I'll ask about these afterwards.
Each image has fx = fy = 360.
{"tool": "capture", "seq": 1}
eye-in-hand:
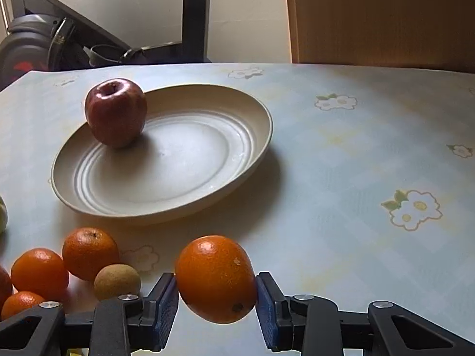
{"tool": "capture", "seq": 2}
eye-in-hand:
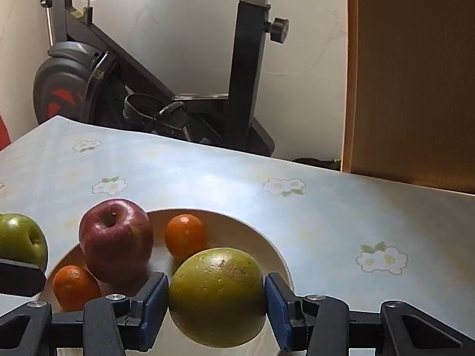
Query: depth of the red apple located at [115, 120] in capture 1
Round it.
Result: 31 cm
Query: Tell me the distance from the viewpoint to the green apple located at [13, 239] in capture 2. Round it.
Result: 17 cm
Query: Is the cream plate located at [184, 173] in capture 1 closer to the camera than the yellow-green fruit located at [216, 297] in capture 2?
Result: No
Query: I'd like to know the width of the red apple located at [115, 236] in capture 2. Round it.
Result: 6 cm
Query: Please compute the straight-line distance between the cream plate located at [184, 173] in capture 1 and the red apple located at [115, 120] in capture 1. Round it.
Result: 8 cm
